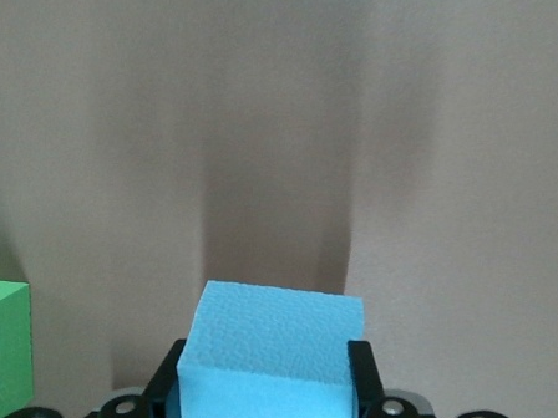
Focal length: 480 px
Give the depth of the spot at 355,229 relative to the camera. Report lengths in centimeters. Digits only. 21.4
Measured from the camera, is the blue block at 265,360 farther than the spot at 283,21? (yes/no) No.
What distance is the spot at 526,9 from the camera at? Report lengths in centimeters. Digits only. 19.0
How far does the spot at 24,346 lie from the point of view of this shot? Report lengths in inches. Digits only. 9.2
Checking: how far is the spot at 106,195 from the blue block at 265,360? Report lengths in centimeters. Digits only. 11.9
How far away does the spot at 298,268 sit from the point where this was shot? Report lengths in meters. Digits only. 0.220
